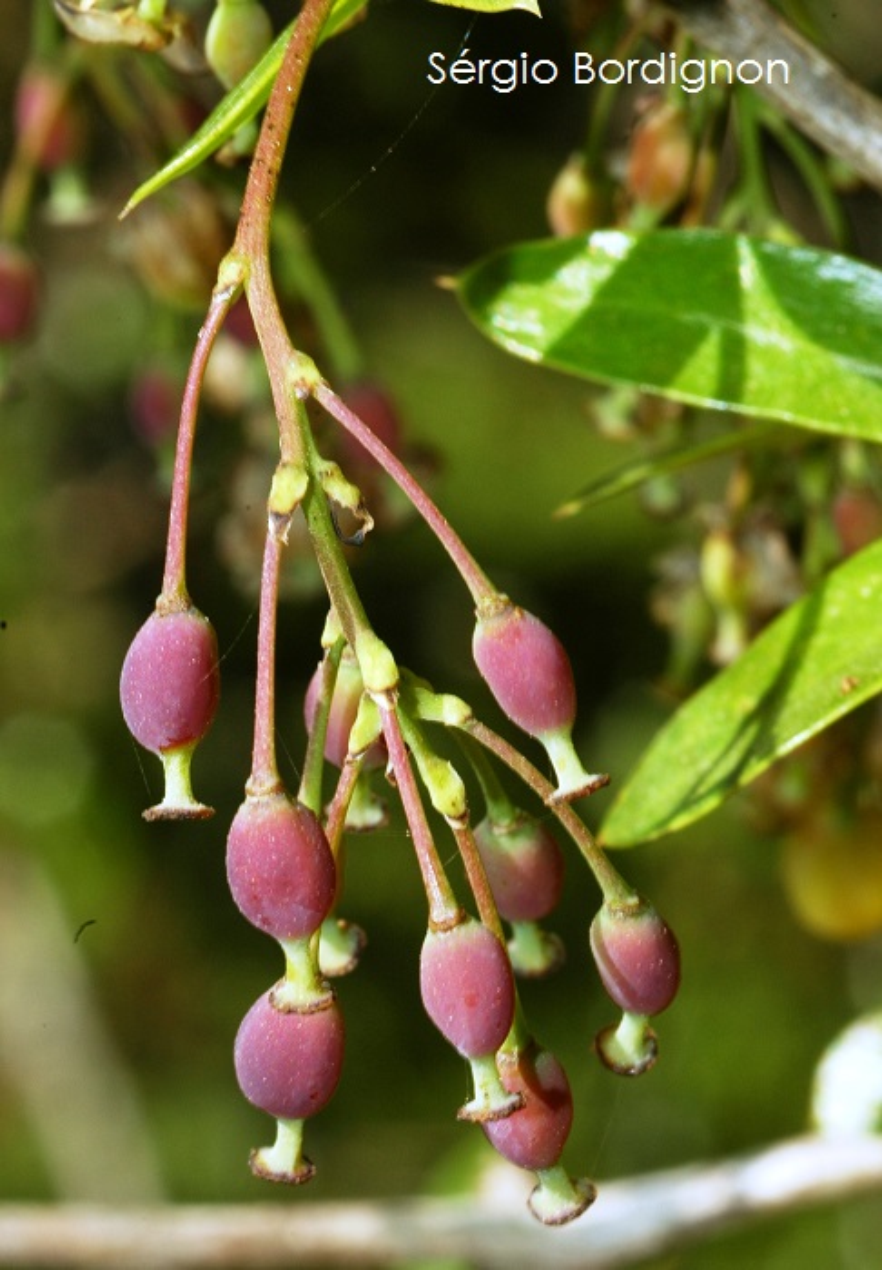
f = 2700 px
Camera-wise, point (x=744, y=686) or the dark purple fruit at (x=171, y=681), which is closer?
The dark purple fruit at (x=171, y=681)
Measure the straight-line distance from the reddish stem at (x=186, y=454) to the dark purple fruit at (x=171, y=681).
0.012 m
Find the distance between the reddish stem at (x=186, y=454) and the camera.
0.148 m
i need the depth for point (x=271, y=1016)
0.148 m
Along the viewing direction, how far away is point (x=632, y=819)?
0.185 m
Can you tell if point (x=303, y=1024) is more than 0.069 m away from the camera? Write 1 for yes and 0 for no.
1
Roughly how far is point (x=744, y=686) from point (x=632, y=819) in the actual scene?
0.012 m
